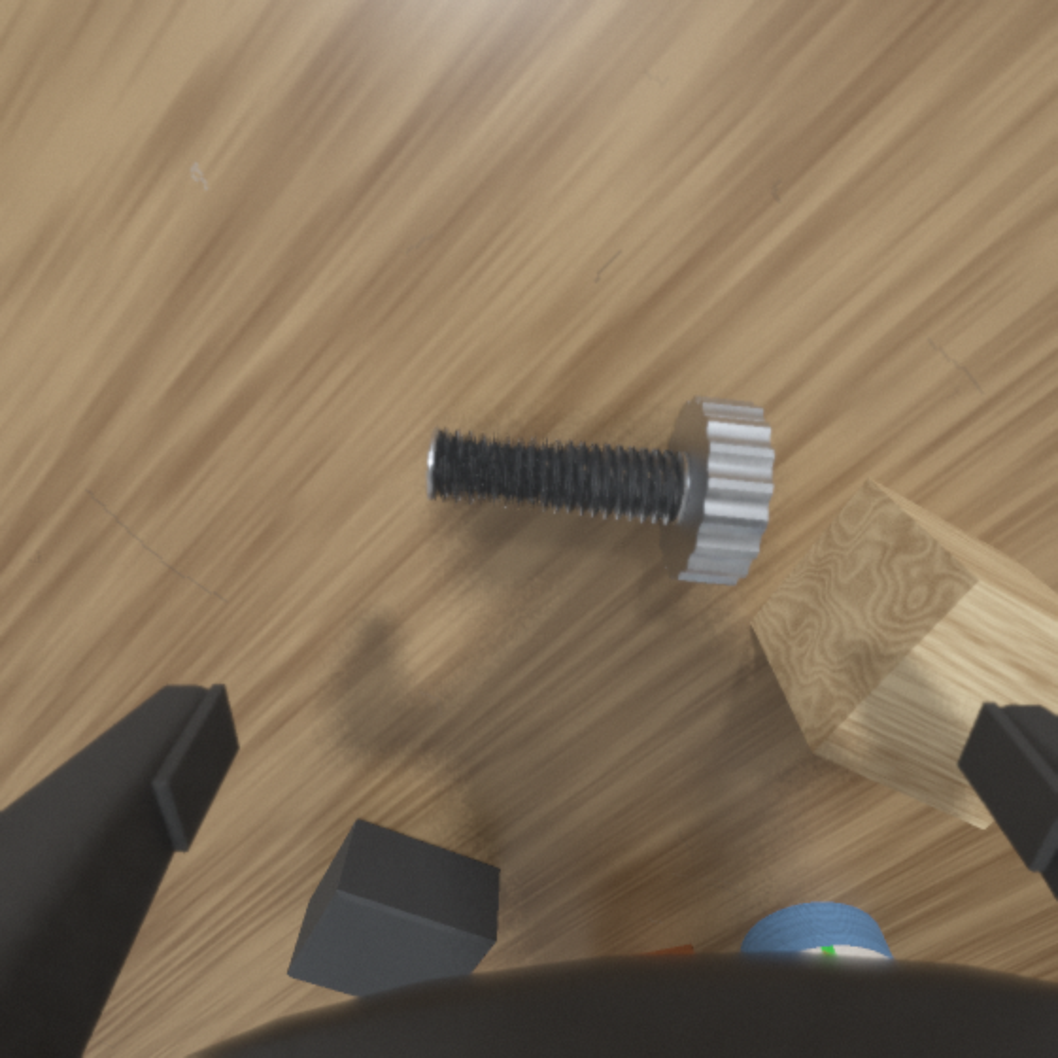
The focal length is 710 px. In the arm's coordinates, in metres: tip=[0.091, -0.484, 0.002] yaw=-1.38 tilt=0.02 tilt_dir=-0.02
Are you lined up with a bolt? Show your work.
Bolt: at (643, 484)
Where the gripper would land: (571, 475)
Error right in the picture: about 0.013 m
Error up in the picture: about 0.009 m
Picture right, in the arm's axes = (cos(yaw), sin(yaw)) = (cos(-1.38), sin(-1.38)) = (0.190, -0.982)
Picture up, in the arm's axes = (-sin(yaw), cos(yaw)) = (0.982, 0.190)
Move = error right * picture right + error up * picture up = 0.013 * (0.190, -0.982) + 0.009 * (0.982, 0.190) = (0.011, -0.011) m
Target = tip + move = (0.091, -0.484) + (0.011, -0.011) = (0.102, -0.495) m
Length of the move = sqrt(0.011^2 + (-0.011)^2) = 0.016 m
Lined up (within 0.02 m)? 0.016 < 0.02, so yes
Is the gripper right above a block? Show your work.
Block: at (907, 645)
Where the gripper would land: (571, 475)
Error right in the picture: about 0.062 m
Error up in the picture: about -0.014 m
Picture right, in the arm's axes = (cos(yaw), sin(yaw)) = (cos(-1.38), sin(-1.38)) = (0.190, -0.982)
Picture up, in the arm's axes = (-sin(yaw), cos(yaw)) = (0.982, 0.190)
Move = error right * picture right + error up * picture up = 0.062 * (0.190, -0.982) + (-0.014) * (0.982, 0.190) = (-0.002, -0.064) m
Target = tip + move = (0.091, -0.484) + (-0.002, -0.064) = (0.089, -0.548) m
Length of the move = sqrt((-0.002)^2 + (-0.064)^2) = 0.064 m
Lined up (within 0.02 m)? 0.064 >= 0.02, so no
